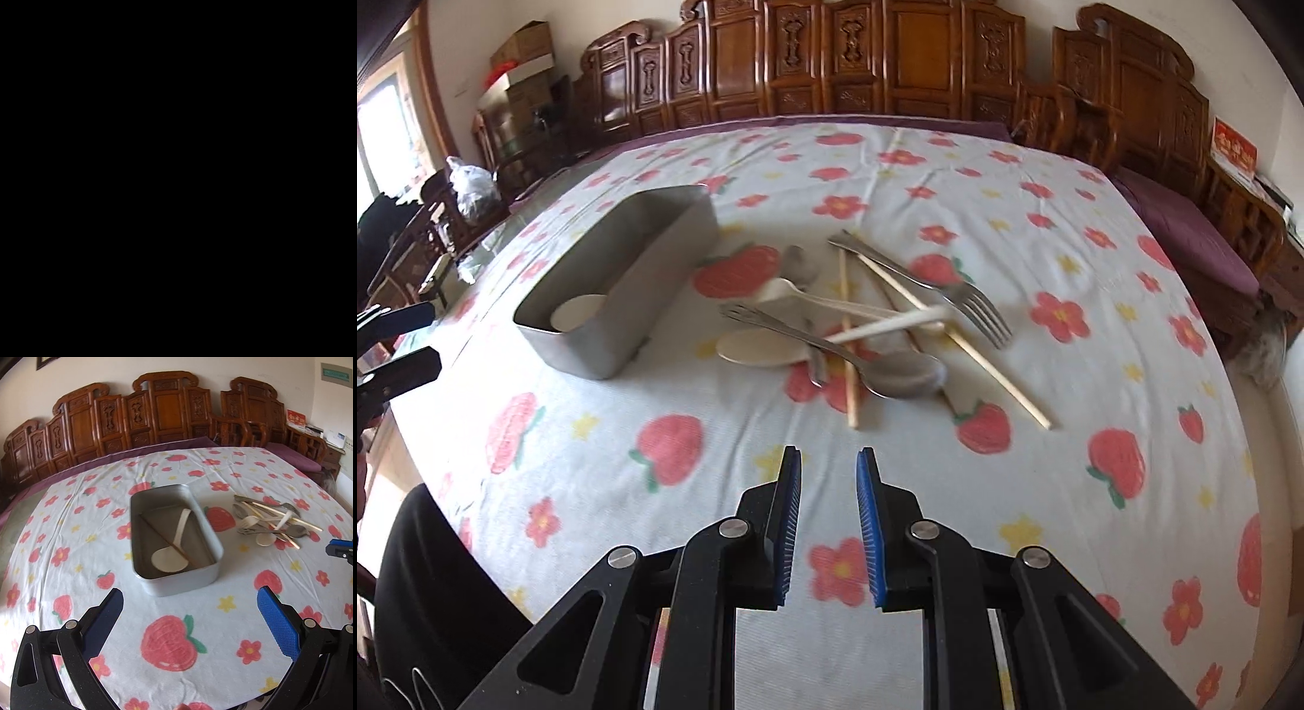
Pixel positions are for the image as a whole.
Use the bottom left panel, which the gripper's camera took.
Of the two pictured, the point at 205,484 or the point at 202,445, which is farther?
the point at 202,445

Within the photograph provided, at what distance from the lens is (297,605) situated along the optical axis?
0.19 metres

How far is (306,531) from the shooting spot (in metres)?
0.29

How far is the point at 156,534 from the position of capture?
1.047 ft

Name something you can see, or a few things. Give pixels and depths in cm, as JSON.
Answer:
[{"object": "cream ladle-shaped spoon", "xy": [173, 552], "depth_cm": 26.0}, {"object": "flowered tablecloth", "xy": [63, 531], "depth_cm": 36.0}]

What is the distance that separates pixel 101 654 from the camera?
0.556 feet

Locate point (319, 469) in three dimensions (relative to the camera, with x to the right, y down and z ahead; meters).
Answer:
(1.065, -0.509, 0.847)

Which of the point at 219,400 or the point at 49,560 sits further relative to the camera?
the point at 219,400

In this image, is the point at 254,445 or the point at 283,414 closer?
the point at 254,445

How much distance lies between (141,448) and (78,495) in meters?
0.80

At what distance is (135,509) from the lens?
1.109 feet

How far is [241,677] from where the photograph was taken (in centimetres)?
13.7

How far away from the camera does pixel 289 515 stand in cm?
31.2

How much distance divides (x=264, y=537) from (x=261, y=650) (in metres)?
0.21

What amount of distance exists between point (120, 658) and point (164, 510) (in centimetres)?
29.7

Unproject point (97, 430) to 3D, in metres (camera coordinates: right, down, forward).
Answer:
(-0.641, -0.810, 1.027)

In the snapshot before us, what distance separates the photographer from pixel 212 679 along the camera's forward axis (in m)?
0.14

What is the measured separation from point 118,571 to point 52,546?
218mm
